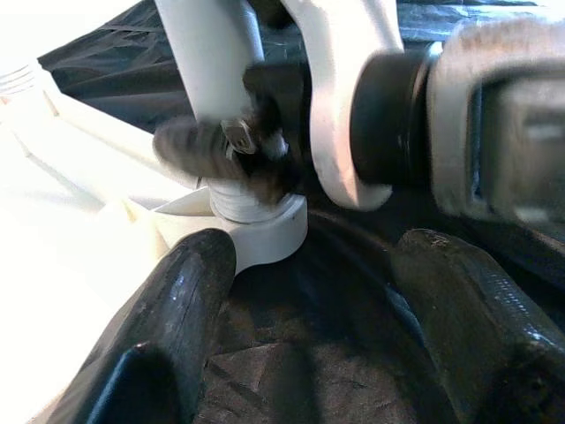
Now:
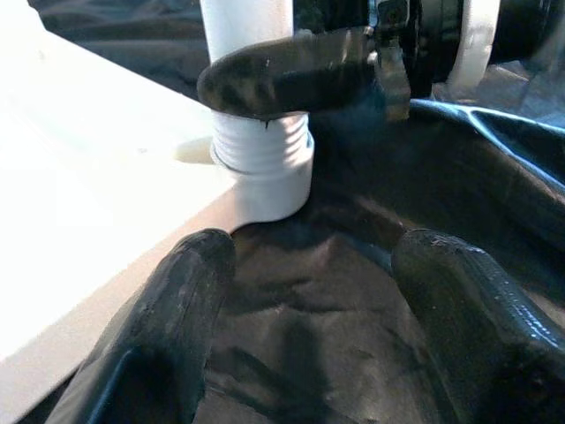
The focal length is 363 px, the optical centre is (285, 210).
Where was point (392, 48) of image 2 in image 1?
moved
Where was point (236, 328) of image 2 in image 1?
[237, 365]
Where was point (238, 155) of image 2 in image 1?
[229, 203]
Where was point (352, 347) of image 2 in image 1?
[345, 377]
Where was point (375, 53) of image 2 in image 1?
moved
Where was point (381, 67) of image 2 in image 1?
moved
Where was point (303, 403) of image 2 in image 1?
out of view
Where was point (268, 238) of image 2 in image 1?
[264, 275]
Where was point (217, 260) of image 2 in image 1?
on the gripper
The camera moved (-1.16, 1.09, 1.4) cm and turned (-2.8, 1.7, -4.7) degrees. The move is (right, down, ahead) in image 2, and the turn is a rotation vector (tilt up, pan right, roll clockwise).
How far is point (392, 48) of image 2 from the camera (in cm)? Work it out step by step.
Match in image 1: it moved, so can't triangulate
Estimated depth ≈ 12.9 cm
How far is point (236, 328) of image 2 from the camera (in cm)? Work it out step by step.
Match in image 1: (237, 365)
Lens distortion: small
Corrected for the turn = (237, 365) rotated by (2.8, -1.7, 4.7) degrees = (215, 340)
Disparity in x = 215 - 236 = -21 px
Pixels from centre = 215 - 285 = -70 px
Depth = (focal length × move right - pixels from centre × move ahead) / disparity = (363 × (-1.16) - (-70) × 1.4) / (-21) = (-421.08 - (-98)) / (-21) = -323.08 / (-21) = 15.4 cm
